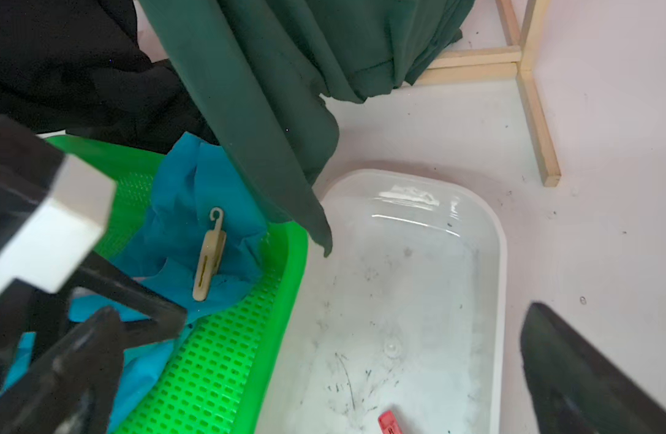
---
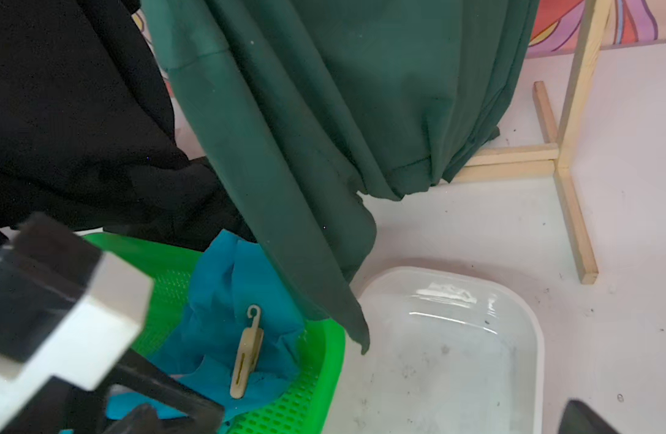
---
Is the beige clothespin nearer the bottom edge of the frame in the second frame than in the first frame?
Yes
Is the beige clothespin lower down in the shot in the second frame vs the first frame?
Yes
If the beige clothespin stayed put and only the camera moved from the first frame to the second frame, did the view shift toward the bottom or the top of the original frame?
The top
